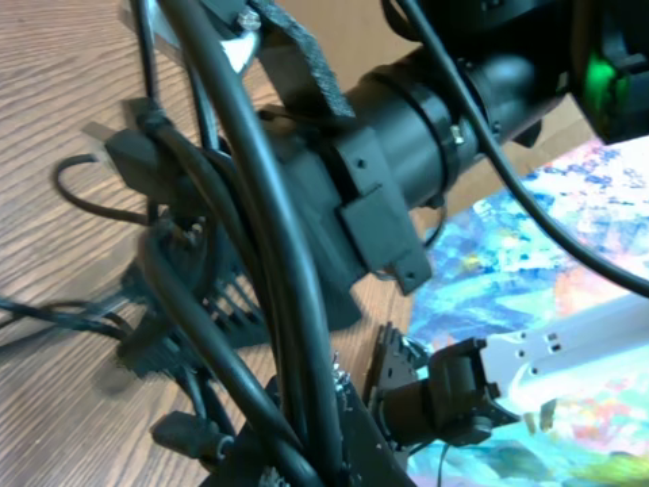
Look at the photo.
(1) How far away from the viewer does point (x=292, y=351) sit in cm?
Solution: Estimated at 7.2 cm.
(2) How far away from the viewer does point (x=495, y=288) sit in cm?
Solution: Estimated at 104.2 cm.
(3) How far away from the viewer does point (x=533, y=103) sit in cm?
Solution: Estimated at 18.2 cm.
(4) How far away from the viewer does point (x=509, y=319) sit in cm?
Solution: Estimated at 107.7 cm.
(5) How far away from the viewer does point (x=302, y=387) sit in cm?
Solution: Estimated at 7.2 cm.
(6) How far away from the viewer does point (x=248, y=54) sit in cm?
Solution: Estimated at 13.9 cm.
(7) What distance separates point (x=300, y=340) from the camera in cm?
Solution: 7.1 cm, roughly.
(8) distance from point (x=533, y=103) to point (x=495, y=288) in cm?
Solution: approx 93.2 cm
